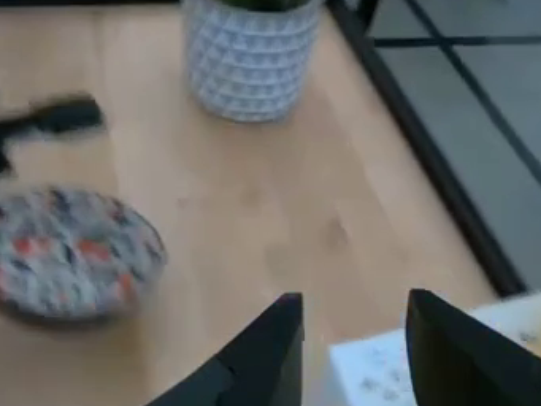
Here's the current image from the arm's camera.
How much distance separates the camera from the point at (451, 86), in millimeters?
about 2088 millimeters
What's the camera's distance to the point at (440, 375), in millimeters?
about 82 millimeters
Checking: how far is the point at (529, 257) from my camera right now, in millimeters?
about 1566 millimeters
